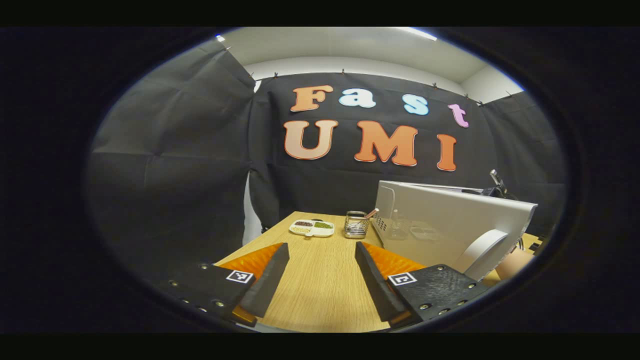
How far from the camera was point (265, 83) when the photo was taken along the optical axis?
0.978 metres

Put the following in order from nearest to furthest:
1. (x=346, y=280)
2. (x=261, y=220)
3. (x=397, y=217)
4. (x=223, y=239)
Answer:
(x=346, y=280) → (x=397, y=217) → (x=223, y=239) → (x=261, y=220)

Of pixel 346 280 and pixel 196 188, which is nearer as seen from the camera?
pixel 346 280

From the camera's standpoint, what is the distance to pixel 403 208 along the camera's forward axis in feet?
1.195

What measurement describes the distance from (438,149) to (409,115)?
305mm

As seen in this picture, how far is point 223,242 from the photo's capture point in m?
0.757

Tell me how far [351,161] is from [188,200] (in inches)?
34.02

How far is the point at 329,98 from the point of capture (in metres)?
0.895

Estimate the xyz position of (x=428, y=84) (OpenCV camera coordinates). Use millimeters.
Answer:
(893, -921, 832)

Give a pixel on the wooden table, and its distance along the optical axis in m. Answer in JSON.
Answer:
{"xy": [320, 295], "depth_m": 0.226}

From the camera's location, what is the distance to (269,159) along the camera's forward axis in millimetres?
1027

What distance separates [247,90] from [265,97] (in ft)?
0.507

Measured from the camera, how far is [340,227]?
664mm

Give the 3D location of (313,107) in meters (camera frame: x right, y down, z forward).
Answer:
(-0.035, -0.545, 0.909)

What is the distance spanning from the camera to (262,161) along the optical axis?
1.012 m

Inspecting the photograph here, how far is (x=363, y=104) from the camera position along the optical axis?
861 mm

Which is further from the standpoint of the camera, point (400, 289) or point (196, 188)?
point (196, 188)

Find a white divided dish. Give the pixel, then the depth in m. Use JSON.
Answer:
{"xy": [312, 227], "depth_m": 0.601}

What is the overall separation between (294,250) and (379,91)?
1114 mm

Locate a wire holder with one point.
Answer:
[356,225]
